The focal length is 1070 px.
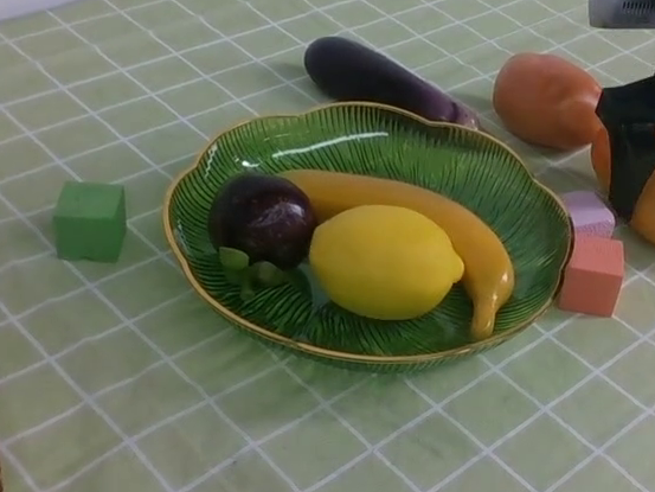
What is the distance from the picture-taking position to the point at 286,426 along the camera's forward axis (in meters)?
0.549

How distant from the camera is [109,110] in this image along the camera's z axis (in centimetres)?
76.9

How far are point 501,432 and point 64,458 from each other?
8.56 inches

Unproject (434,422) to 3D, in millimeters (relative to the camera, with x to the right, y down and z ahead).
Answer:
(56, 93, 557)

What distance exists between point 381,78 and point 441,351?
0.239 m

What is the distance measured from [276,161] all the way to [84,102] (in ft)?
0.545

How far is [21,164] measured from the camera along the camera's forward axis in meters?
0.712

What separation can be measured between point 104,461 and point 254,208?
0.160 m

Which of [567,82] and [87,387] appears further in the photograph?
[567,82]

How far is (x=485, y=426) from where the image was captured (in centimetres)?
55.6

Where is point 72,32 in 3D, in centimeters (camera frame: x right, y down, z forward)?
(-19.5, -16.5, 85.3)

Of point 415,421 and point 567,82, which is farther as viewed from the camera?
point 567,82

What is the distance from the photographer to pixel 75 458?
531 millimetres

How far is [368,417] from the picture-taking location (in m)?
0.556

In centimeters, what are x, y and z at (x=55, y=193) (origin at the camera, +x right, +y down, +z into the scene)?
(-16.9, -3.3, 68.9)

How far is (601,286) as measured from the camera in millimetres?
609

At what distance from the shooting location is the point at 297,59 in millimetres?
850

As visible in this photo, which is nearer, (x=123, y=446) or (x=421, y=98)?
(x=123, y=446)

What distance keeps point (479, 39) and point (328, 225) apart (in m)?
0.369

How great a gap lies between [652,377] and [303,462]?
0.206 m

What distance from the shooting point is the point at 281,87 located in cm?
81.5
